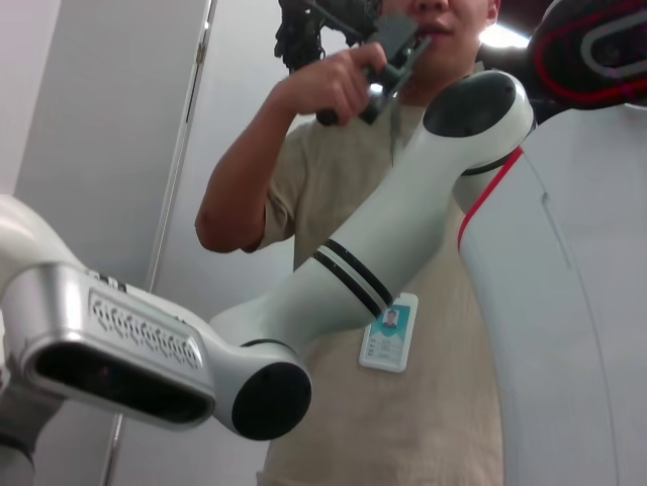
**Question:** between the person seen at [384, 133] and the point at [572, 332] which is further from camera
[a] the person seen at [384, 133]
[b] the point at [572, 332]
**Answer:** [a] the person seen at [384, 133]

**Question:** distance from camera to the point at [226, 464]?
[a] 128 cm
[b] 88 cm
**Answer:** [a] 128 cm

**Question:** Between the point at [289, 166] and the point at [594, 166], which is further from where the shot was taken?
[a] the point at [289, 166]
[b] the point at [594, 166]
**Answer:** [a] the point at [289, 166]

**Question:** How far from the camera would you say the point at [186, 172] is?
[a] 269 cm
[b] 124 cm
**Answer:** [b] 124 cm

